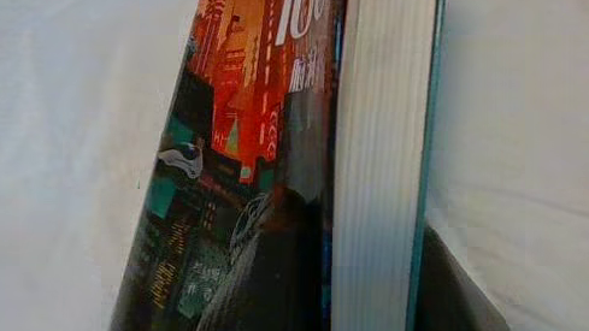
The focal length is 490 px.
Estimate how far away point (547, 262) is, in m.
0.16
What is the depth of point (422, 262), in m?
0.07
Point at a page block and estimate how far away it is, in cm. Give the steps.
Position in the image: (377, 182)
Edges: (335, 164), (419, 171)
Size in pixels = √((419 - 335)² + (171 - 164)²) = 84 px
Physical size ≈ 1.1 cm
Distance = focal length · physical size / size in pixels = 490 · 1.1 / 84 = 6.4 cm
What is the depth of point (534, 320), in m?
0.15
